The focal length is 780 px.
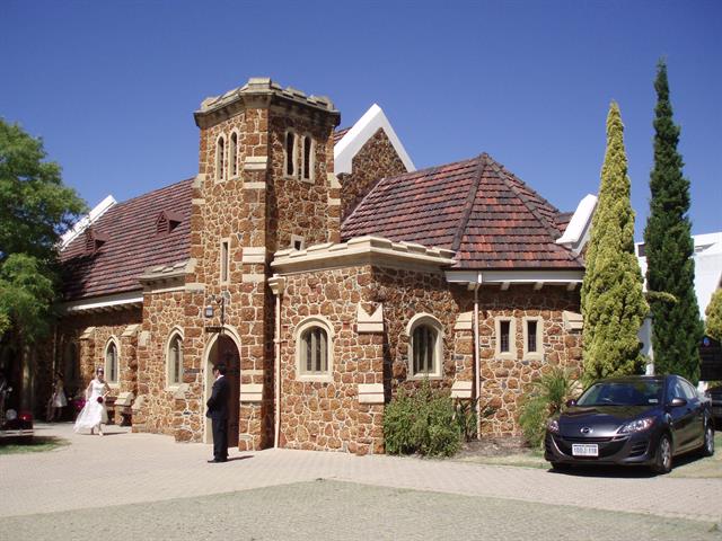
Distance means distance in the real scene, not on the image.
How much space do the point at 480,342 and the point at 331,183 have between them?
5.48 metres

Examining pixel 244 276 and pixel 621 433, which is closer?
pixel 621 433

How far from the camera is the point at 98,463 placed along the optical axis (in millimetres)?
15336

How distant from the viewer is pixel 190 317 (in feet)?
63.4

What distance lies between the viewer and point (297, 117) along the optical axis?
19.1 metres

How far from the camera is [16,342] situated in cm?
2838

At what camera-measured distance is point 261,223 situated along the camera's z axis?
18.1 meters

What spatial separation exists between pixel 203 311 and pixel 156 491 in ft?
25.8

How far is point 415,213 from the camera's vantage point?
21.4 meters

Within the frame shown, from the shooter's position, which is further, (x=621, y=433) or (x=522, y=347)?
(x=522, y=347)

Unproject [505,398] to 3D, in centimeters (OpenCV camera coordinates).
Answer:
(342, 302, 1839)

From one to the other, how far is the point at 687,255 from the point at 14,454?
19.1 metres

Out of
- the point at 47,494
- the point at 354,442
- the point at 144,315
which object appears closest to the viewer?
the point at 47,494

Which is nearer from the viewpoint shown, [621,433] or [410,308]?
[621,433]

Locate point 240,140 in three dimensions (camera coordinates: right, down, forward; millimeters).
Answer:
(-2890, -3134, 18734)

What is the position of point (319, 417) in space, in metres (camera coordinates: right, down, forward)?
(-0.90, 3.20, 16.95)

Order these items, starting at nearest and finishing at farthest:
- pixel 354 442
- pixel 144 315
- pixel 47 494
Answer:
pixel 47 494 → pixel 354 442 → pixel 144 315

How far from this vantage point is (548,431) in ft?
41.6

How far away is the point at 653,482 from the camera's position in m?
11.4

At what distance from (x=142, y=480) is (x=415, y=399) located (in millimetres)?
6134

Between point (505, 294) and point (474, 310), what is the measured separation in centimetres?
89

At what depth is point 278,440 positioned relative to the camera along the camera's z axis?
1769cm

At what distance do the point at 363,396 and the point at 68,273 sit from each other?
18.1m
